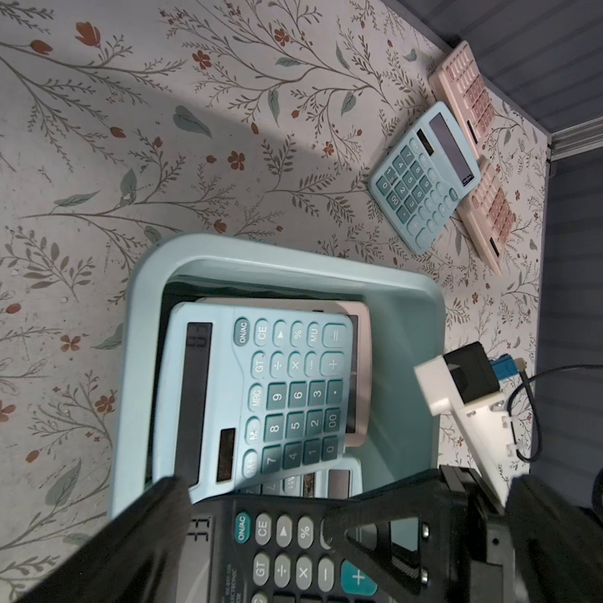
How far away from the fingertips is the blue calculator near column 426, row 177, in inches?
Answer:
16 in.
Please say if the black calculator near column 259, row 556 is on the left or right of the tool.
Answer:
Easy: left.
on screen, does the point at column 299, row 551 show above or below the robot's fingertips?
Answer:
The point at column 299, row 551 appears below the robot's fingertips in the image.
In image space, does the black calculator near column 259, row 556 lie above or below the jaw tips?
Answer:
The black calculator near column 259, row 556 appears below the jaw tips in the photo.
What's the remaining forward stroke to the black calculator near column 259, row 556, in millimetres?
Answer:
55 mm more.
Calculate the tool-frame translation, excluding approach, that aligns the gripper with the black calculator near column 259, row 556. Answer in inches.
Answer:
It's 2 in left and 5 in down in the gripper's frame.
